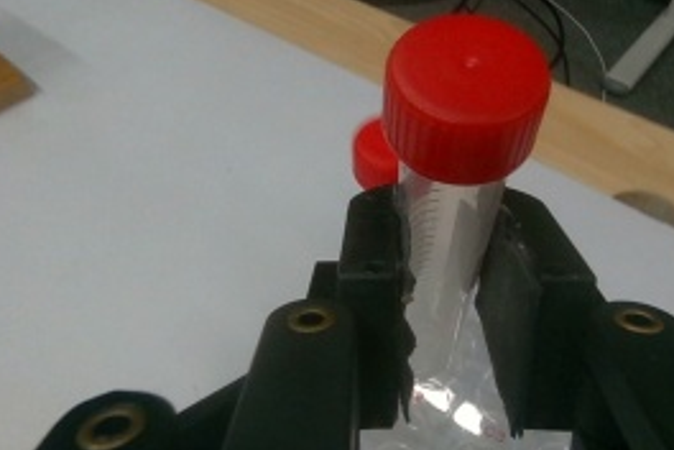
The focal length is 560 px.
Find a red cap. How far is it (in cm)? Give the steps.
Position in the image: (468, 72)
Edges: (467, 16), (467, 182)
Apparent size = 182 - 16 = 166 px
True size: about 1.7 cm
Depth = focal length * true size / apparent size = 560 * 1.7 / 166 = 5.7 cm
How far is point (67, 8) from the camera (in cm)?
41.1
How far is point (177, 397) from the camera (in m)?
0.23
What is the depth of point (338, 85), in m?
0.35
